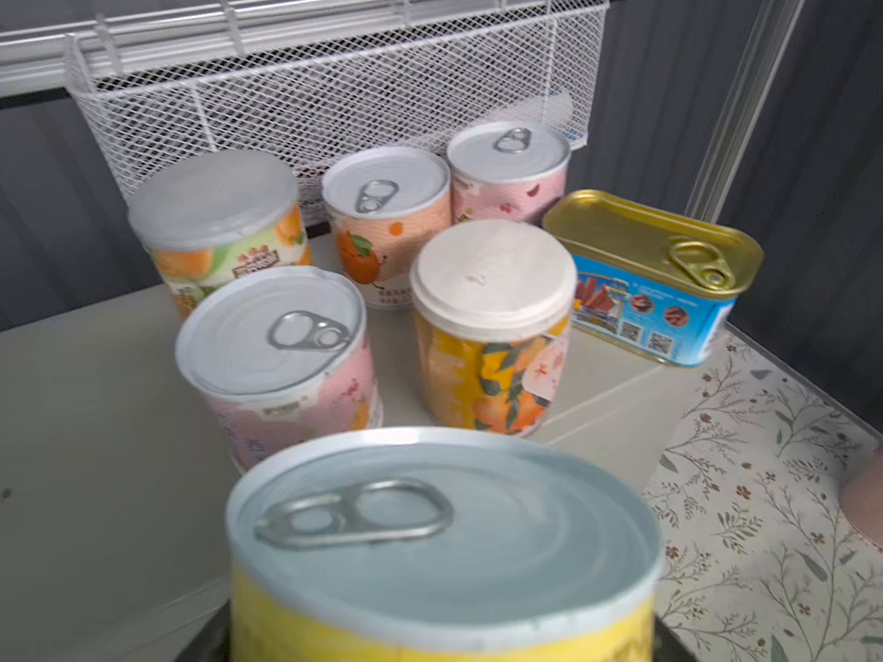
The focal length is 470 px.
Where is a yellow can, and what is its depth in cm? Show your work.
Pixel: (494, 272)
Edges: (416, 316), (567, 335)
Span in pixels = sqrt((567 - 416)**2 + (335 - 316)**2) = 152 px
True span ~ 6.0 cm
Distance = focal length * true span / span in pixels = 470 * 6.0 / 152 = 18.6 cm
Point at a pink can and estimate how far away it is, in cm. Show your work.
Pixel: (273, 353)
Edges: (197, 388), (366, 334)
Span in pixels = sqrt((366 - 197)**2 + (388 - 334)**2) = 177 px
True span ~ 6.4 cm
Distance = focal length * true span / span in pixels = 470 * 6.4 / 177 = 17.0 cm
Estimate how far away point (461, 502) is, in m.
0.091
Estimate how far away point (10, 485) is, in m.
0.217
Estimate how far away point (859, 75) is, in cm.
55.7
